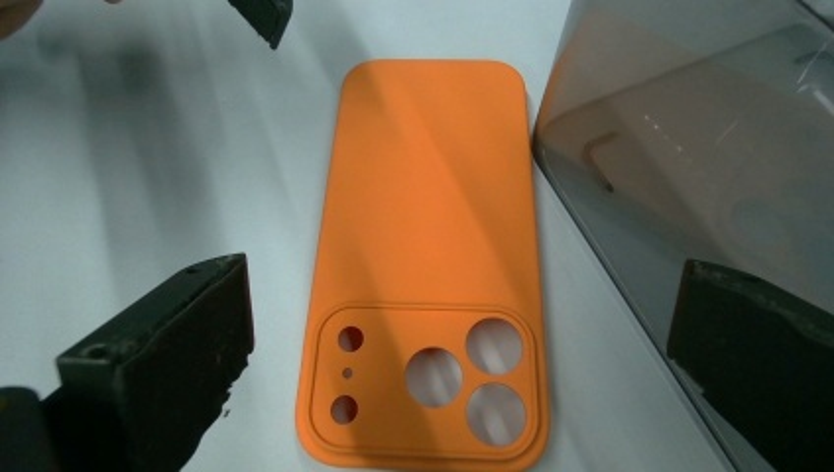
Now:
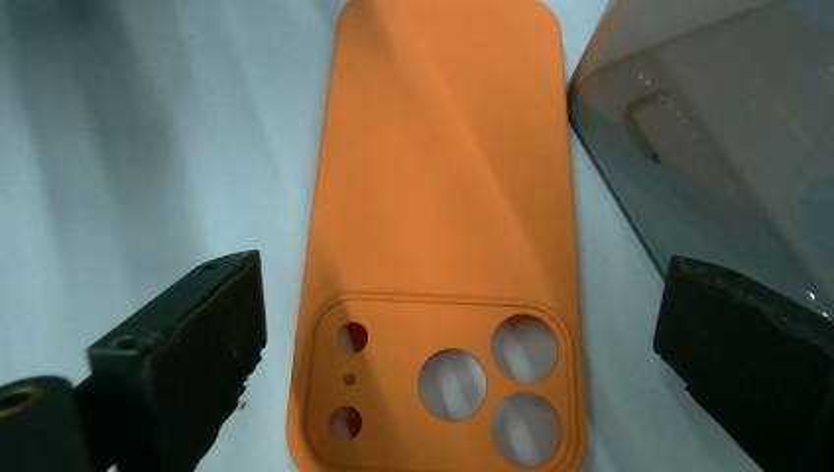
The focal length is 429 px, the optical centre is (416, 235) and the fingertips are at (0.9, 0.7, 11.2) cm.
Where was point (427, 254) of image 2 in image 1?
[413, 269]
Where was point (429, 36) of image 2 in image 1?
[415, 94]
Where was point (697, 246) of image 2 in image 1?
[649, 261]
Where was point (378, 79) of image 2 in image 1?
[374, 130]
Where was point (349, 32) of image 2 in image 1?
[351, 94]
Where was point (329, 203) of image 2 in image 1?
[333, 230]
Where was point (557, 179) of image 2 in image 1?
[521, 203]
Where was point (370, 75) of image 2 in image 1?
[367, 127]
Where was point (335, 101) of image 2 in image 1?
[339, 148]
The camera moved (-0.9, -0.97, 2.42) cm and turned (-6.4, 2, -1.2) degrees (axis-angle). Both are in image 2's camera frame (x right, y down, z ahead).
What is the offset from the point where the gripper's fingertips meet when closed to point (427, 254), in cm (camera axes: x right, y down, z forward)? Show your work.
Same point in image 1: (413, 269)
Lens distortion: small
With the camera's turn undone = (413, 269) rotated by (6.4, -2, 1.2) degrees = (398, 221)
Disparity in y = 221 - 254 = -33 px
Pixels from centre = 221 - 235 = -14 px
Depth = (focal length * move down - pixels from centre * move ahead) / disparity = (429 * (-0.97) - (-14) * 2.42) / (-33) = (-416.13 - (-33.88)) / (-33) = -382.25 / (-33) = 11.6 cm
Right of the camera = (x - centre x) * depth / focal length = (427 - 416) * 11.6 / 429 = 0.3 cm
Down from the camera = (y - centre y) * depth / focal length = (254 - 235) * 11.6 / 429 = 0.5 cm
Offset = (right, down, depth) - fingertips = (0.3, 0.5, 11.6) - (0.9, 0.7, 11.2) = (-0.6, -0.2, 0.4) cm
Between the fingers? yes
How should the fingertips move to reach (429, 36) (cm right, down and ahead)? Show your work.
Same point in image 1: (415, 94)
Lens distortion: small
With the camera's turn undone = (415, 94) rotated by (6.4, -2, 1.2) degrees = (403, 38)
Disparity in x = 403 - 429 = -26 px
Pixels from centre = 403 - 416 = -13 px
Depth = (focal length * move right - pixels from centre * move ahead) / disparity = (429 * (-0.9) - (-13) * 2.42) / (-26) = (-386.1 - (-31.46)) / (-26) = -354.64 / (-26) = 13.6 cm
Right of the camera = (x - centre x) * depth / focal length = (429 - 416) * 13.6 / 429 = 0.4 cm
Down from the camera = (y - centre y) * depth / focal length = (36 - 235) * 13.6 / 429 = -6.3 cm
Offset = (right, down, depth) - fingertips = (0.4, -6.3, 13.6) - (0.9, 0.7, 11.2) = (-0.5, -7.0, 2.4) cm
Between the fingers? no
